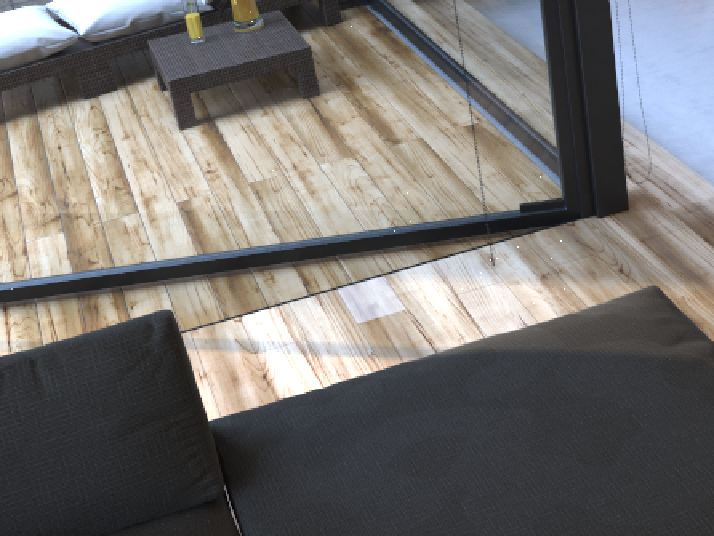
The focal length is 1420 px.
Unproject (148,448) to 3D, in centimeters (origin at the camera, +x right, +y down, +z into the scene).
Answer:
(-36, 32, 253)

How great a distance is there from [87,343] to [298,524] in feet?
1.60

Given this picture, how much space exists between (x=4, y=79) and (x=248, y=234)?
81 centimetres

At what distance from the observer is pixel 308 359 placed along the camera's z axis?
369 centimetres

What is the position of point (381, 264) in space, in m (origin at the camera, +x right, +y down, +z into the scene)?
(0.07, -0.01, 4.16)

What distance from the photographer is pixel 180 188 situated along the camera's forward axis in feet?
13.6

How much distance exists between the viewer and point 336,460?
2626 mm

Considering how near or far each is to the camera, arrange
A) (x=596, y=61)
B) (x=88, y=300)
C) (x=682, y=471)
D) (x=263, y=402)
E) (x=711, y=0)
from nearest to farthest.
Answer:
(x=682, y=471) → (x=263, y=402) → (x=596, y=61) → (x=88, y=300) → (x=711, y=0)

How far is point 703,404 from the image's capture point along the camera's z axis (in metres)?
2.56

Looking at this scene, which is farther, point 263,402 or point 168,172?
point 168,172

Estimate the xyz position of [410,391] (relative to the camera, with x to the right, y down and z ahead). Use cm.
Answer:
(11, 24, 278)

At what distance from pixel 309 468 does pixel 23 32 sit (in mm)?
1853

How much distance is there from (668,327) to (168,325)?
1.00 metres

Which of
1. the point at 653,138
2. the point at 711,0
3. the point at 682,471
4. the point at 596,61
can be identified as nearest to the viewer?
the point at 682,471

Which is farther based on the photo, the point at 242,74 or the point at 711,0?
the point at 711,0

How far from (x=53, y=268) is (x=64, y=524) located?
6.10 feet

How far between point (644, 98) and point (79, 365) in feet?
11.0

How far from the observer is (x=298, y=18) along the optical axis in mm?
3903

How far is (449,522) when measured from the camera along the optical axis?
240 centimetres

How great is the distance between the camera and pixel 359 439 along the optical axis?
2670mm

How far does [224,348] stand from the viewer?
12.5ft

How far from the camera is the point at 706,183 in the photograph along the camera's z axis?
4411 mm
